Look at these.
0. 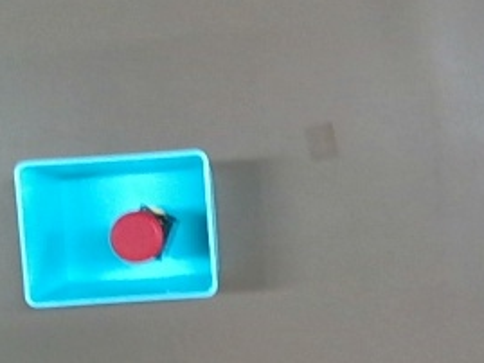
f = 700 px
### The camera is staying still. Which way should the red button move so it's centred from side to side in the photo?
right

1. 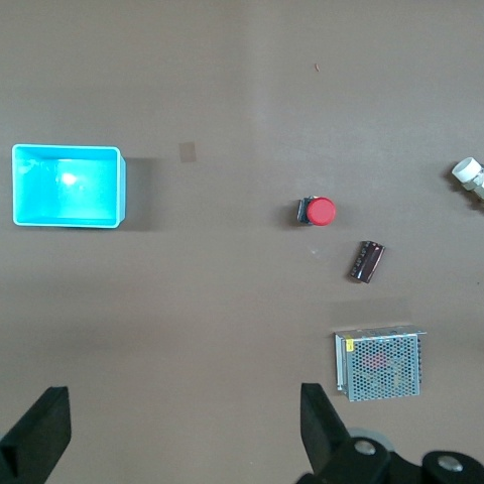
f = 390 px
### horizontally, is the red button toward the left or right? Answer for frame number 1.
right

